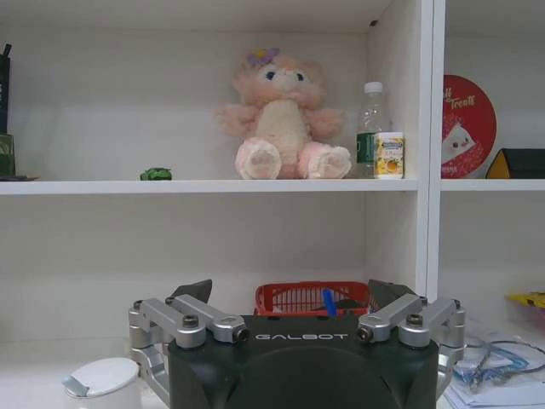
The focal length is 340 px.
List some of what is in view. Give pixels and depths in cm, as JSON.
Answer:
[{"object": "plush bear", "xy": [280, 116], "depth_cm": 62.6}, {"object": "white lidded cup", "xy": [100, 380], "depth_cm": 42.0}]

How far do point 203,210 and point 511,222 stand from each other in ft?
2.414

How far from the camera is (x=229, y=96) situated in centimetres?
73.3

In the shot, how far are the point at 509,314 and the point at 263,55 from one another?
33.19 inches

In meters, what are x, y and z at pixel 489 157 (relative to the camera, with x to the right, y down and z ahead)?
(0.508, -0.123, 0.783)

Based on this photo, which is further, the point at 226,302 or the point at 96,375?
the point at 226,302

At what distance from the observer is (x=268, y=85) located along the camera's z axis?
0.636m

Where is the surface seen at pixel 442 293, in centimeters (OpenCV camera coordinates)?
(40.9, 20.4, 80.8)

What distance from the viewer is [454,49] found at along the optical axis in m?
0.761

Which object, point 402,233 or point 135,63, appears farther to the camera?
point 135,63

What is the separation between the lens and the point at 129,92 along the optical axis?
2.354 ft

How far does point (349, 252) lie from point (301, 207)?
155 millimetres

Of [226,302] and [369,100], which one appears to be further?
[226,302]

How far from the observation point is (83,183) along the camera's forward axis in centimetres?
49.1

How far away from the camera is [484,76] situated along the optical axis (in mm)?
771

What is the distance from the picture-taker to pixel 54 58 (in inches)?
27.58

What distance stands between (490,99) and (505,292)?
46.9 centimetres

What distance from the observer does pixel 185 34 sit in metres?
0.714
